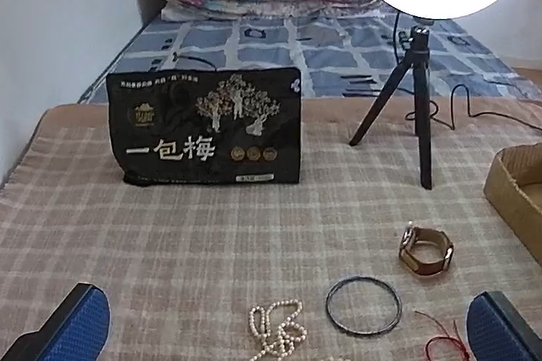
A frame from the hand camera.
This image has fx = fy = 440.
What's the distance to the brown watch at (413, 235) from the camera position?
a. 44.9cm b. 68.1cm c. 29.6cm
a.
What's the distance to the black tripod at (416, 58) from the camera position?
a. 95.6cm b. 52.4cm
b.
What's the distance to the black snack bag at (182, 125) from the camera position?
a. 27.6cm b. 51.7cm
b.
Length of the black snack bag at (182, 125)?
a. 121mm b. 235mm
b.
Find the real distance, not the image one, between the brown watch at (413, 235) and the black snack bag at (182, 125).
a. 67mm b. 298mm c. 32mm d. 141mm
b.
